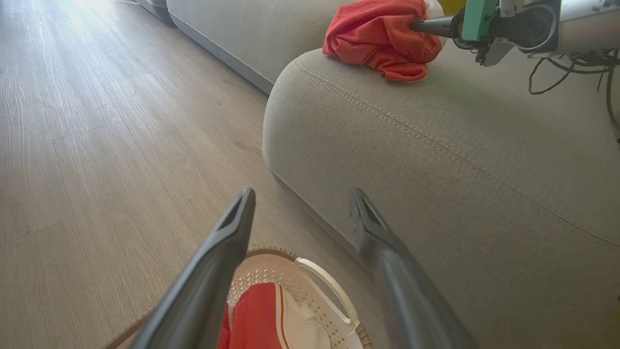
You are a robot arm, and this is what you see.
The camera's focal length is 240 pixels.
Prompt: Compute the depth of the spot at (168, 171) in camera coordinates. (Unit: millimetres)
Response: 614 mm.

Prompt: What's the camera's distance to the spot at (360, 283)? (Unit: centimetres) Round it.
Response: 48 cm.

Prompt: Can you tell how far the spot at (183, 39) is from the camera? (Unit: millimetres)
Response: 1279 mm.

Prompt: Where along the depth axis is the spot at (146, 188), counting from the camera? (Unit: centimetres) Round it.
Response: 57 cm.

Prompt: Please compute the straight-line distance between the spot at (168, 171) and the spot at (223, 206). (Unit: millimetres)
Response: 189 mm.

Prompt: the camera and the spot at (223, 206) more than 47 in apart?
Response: No.

